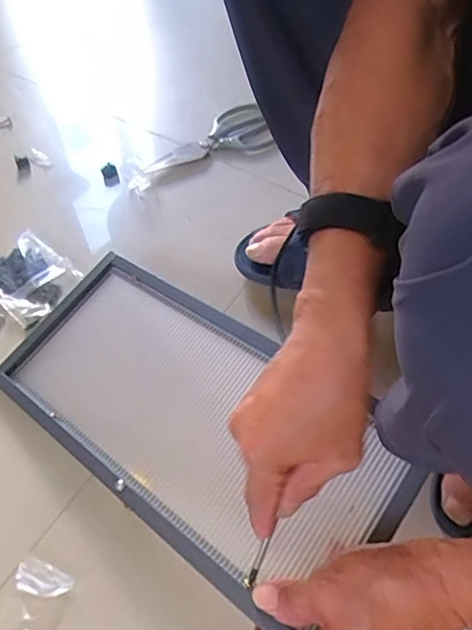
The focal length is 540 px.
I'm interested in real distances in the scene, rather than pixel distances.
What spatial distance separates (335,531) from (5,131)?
0.674 metres

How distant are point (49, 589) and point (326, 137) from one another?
383mm

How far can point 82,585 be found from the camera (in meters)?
0.421

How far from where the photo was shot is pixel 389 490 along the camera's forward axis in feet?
1.245

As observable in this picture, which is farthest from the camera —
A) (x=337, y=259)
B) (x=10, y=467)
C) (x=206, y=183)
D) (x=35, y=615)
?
(x=206, y=183)

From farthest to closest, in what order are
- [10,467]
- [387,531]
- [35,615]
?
[10,467] → [35,615] → [387,531]

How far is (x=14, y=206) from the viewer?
695 millimetres

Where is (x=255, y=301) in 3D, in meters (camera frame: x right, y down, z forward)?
(0.020, -0.015, 0.561)

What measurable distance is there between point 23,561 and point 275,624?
0.673 ft

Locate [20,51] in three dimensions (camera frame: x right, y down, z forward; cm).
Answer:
(-36.1, -44.2, 87.1)

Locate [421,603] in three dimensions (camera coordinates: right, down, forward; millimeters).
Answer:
(102, 158, 307)

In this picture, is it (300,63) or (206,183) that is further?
(206,183)

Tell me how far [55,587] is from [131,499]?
85 millimetres

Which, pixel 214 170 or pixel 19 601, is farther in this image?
pixel 214 170

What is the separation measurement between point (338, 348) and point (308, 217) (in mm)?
83

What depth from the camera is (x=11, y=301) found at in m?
0.565

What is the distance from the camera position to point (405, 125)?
31.7cm

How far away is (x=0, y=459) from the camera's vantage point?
1.577 ft

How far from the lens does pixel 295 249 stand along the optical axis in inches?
21.24

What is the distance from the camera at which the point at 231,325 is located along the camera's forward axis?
0.481 m

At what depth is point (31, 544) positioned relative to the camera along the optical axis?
1.444ft

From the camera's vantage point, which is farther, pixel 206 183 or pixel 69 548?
pixel 206 183

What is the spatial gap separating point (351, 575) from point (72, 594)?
8.71 inches
